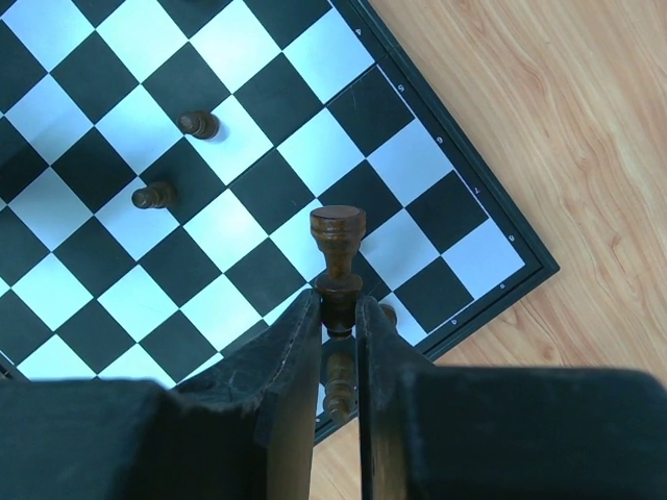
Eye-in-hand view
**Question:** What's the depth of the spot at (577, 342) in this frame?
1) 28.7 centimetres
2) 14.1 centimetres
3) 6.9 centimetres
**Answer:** 1

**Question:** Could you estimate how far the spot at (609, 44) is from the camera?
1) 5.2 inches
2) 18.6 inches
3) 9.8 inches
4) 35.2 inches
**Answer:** 3

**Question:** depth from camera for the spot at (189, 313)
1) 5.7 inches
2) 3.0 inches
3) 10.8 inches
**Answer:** 3

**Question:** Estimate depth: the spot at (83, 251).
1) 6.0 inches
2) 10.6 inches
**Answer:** 2

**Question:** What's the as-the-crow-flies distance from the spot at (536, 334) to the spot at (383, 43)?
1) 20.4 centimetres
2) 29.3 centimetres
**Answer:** 1

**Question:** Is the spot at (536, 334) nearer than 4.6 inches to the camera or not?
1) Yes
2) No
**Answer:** 2

